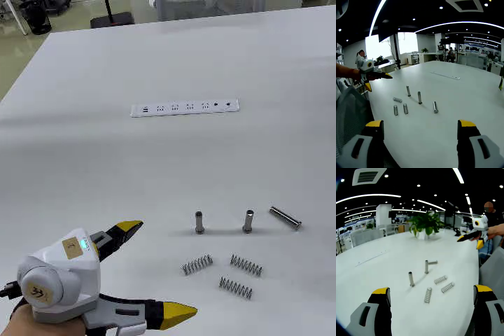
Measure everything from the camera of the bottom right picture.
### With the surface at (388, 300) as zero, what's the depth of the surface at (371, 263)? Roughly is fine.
My estimate is 11 in.

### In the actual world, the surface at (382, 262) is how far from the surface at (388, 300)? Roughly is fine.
About 14 in apart.

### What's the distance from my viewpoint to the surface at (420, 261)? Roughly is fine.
Roughly 15 in from the viewpoint.

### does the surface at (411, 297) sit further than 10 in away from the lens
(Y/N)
N

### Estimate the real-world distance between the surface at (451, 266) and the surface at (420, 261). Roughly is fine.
My estimate is 6 in.

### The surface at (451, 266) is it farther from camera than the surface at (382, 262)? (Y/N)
N

